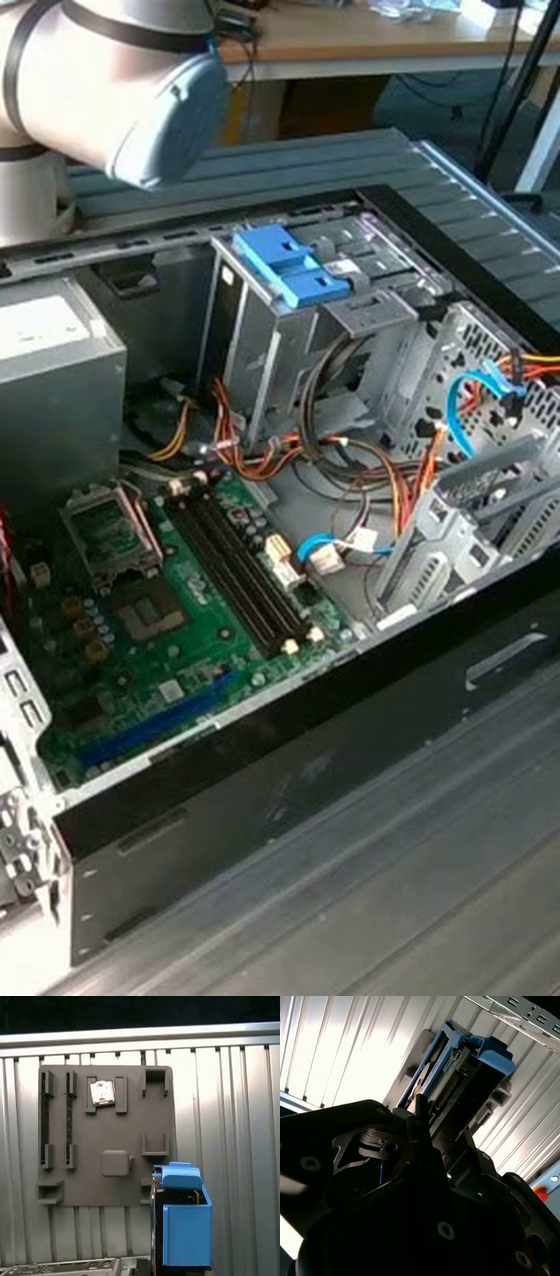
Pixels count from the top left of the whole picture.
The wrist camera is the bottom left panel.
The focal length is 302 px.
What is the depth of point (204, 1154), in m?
0.480
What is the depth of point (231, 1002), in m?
1.339
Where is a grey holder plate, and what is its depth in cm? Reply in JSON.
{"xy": [107, 1136], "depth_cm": 46.7}
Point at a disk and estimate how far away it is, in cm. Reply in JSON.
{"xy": [187, 1232], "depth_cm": 12.1}
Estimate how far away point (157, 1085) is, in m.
0.471
